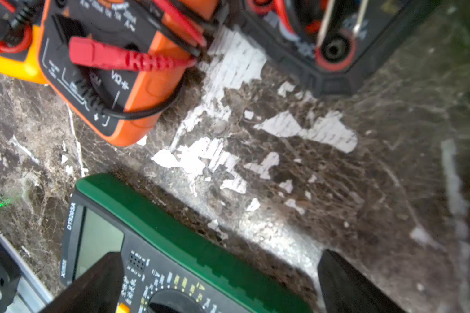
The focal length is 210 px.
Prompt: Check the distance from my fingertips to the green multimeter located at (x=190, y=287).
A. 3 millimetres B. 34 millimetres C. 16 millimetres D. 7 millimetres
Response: B

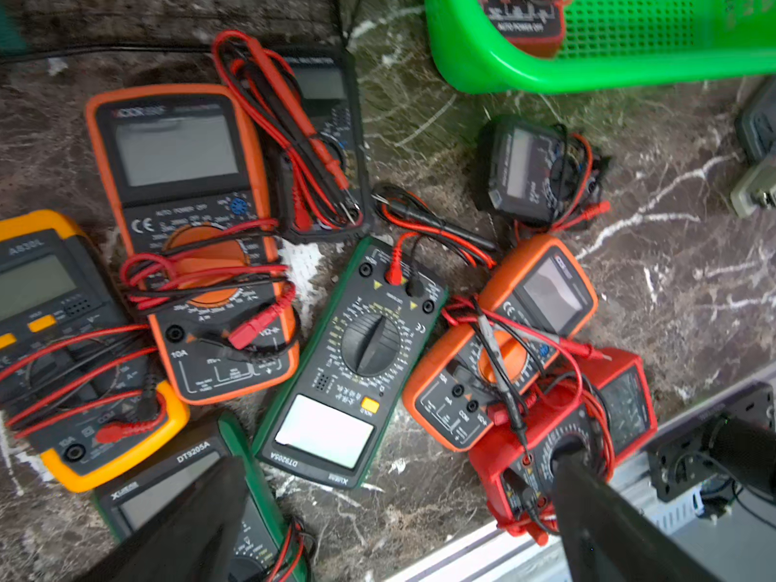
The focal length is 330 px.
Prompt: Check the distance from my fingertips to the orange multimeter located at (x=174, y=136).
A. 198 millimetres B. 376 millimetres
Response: A

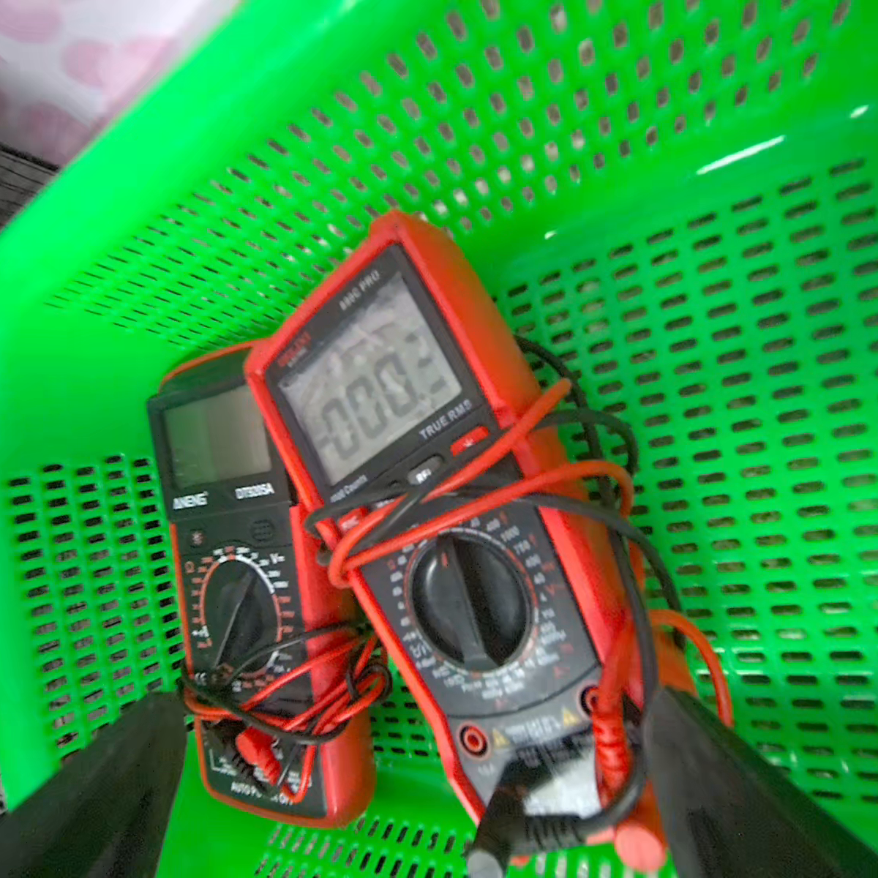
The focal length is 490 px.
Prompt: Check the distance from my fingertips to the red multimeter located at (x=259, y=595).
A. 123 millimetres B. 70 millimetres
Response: A

